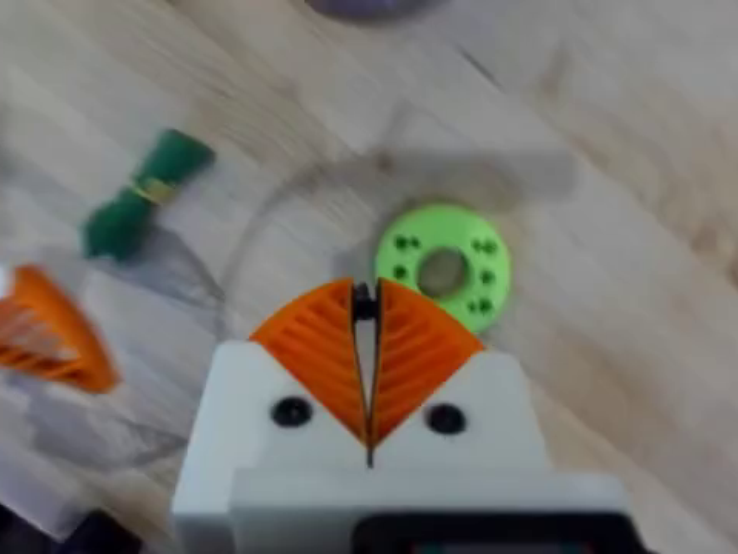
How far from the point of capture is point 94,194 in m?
0.368

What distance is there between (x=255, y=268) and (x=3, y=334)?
0.183 metres

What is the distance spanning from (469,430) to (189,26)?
321 millimetres

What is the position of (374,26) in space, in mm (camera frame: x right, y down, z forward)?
(3, -159, 356)

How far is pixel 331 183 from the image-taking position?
374mm

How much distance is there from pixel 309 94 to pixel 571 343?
0.249 m

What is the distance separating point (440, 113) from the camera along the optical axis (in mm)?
369

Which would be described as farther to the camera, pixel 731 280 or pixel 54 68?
pixel 731 280

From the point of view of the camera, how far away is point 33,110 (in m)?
0.356

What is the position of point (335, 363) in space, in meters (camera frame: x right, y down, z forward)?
(-0.010, 0.025, 0.163)

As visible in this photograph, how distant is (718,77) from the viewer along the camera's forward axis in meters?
0.373

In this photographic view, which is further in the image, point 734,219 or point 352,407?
point 734,219

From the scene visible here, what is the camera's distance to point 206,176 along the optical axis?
0.369 metres

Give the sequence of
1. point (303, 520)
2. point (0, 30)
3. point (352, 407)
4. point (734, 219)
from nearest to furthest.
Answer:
point (303, 520), point (352, 407), point (0, 30), point (734, 219)

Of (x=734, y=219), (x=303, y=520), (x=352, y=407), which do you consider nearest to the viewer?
(x=303, y=520)

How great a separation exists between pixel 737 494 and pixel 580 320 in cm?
18.5

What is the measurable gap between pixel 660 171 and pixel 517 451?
1.064 ft

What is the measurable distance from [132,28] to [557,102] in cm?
27.6

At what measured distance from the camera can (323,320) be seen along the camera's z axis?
17.4 centimetres

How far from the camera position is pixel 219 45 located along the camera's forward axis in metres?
0.353

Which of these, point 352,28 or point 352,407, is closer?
point 352,407

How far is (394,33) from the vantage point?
357mm

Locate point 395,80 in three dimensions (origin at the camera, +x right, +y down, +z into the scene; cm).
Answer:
(1.7, -12.7, 36.3)
